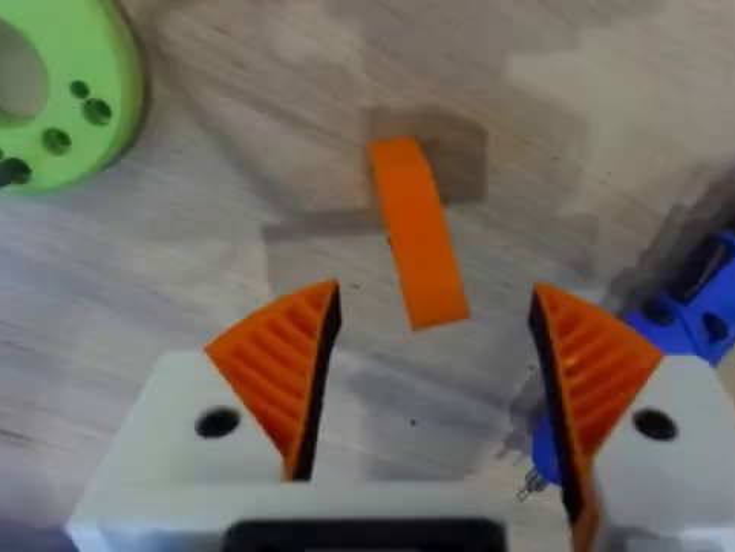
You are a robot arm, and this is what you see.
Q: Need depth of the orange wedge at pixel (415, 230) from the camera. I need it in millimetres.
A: The camera is 174 mm from the orange wedge at pixel (415, 230).
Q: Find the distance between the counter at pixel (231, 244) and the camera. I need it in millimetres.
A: The camera is 259 mm from the counter at pixel (231, 244).
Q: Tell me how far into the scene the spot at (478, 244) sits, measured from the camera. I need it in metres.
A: Estimated at 0.271 m.
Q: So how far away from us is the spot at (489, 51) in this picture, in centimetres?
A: Roughly 22.9 cm.
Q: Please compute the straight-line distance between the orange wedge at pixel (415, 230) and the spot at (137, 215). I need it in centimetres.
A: They're about 13.6 cm apart.
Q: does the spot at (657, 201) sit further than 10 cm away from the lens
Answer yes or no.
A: yes
